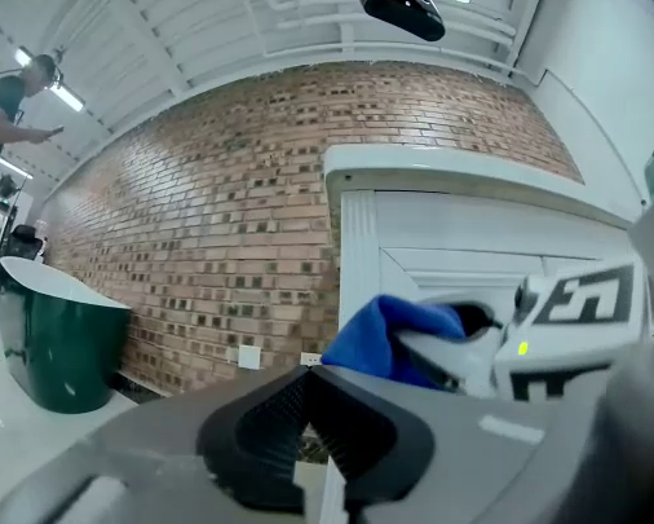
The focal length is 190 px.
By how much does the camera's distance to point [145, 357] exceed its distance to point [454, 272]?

approx. 0.433 metres

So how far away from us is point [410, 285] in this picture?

approx. 0.240 metres

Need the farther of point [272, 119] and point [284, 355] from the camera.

point [272, 119]

